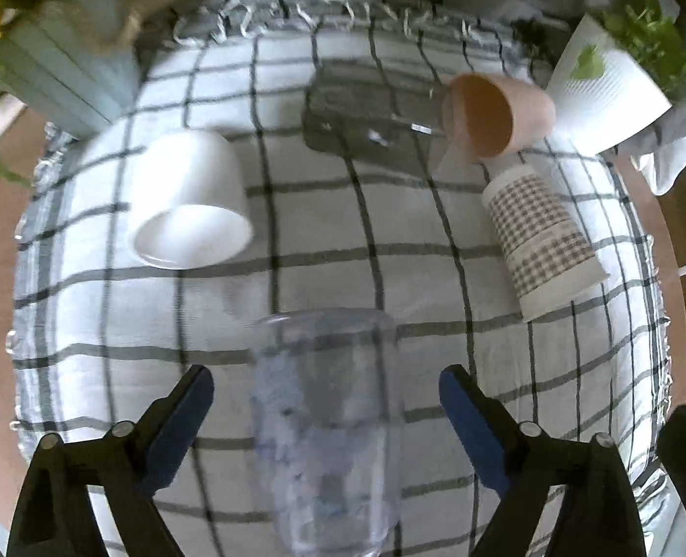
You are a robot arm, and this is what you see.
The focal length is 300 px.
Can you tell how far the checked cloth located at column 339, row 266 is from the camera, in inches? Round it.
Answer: 7 in
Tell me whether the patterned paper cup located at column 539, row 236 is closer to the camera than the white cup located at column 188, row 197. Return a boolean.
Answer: False
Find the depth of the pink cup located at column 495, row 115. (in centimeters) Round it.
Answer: 18 cm
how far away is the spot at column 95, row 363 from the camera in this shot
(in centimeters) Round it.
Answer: 14 cm
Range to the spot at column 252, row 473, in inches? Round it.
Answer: 6 in
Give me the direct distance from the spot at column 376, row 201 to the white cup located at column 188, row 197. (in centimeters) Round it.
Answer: 12 cm
